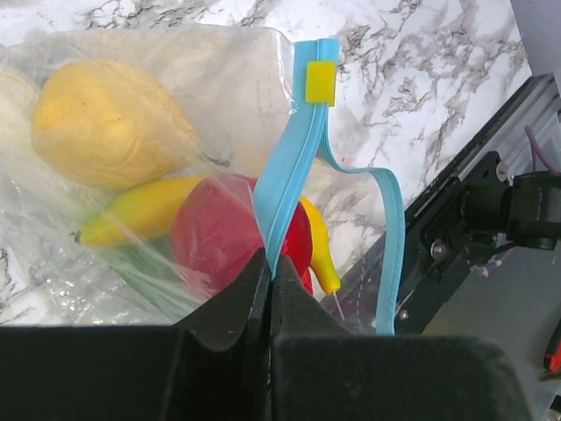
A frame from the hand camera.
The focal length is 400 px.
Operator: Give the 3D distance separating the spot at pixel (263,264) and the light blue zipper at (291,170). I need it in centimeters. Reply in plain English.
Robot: My estimate is 3.2cm.
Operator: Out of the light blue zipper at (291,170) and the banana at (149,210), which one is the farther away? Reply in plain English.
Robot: The banana is deeper.
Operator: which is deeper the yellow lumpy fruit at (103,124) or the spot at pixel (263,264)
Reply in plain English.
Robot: The yellow lumpy fruit at (103,124), I'd say.
